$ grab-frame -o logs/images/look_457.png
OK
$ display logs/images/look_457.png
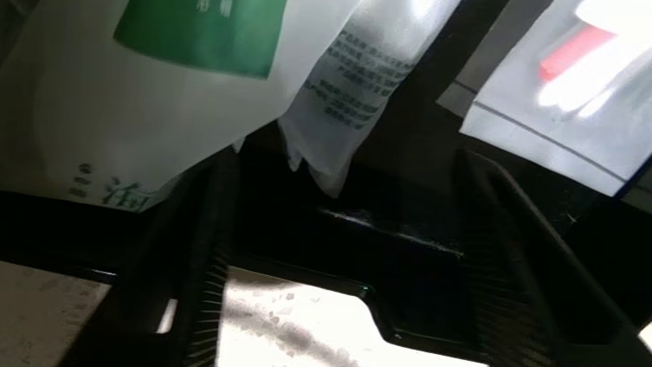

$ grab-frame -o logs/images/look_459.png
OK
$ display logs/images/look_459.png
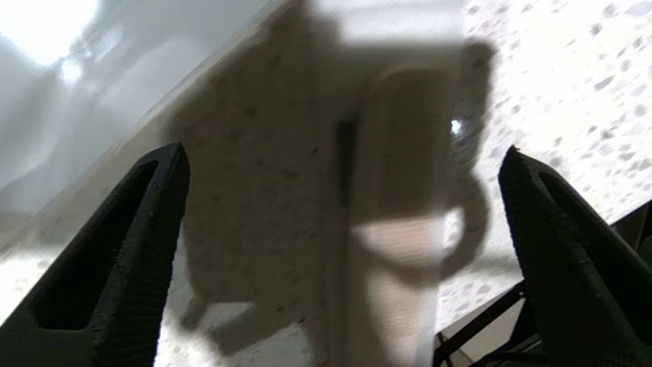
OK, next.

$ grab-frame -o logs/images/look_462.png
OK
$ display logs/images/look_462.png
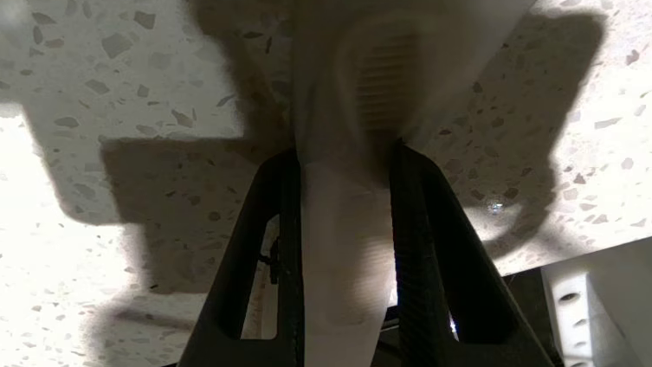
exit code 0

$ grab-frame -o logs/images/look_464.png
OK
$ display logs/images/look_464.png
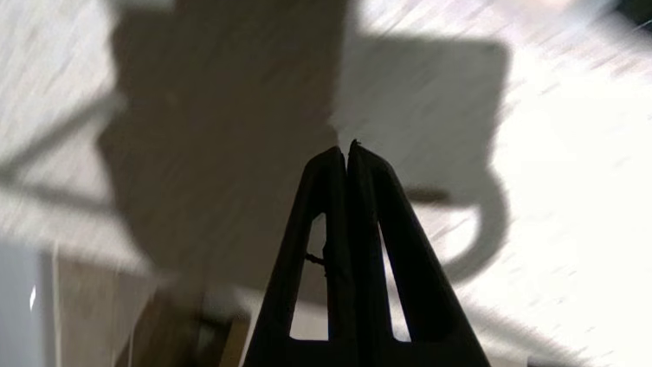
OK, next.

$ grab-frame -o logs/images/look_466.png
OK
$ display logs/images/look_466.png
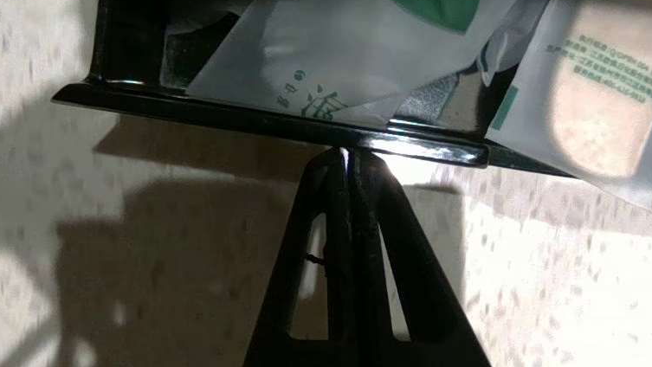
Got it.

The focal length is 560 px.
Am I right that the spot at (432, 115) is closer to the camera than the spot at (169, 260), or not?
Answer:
Yes.
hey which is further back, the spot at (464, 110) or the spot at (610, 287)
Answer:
spot at (610, 287)
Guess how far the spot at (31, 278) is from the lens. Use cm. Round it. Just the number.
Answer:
17
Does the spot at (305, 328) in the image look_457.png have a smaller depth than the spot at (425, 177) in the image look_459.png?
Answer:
No.
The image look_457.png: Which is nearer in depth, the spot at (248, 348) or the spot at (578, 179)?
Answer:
spot at (578, 179)
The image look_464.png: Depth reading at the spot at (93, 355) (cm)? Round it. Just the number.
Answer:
61
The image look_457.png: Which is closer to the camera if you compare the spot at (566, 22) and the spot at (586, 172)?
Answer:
spot at (566, 22)
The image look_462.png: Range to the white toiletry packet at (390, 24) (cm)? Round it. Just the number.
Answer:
11
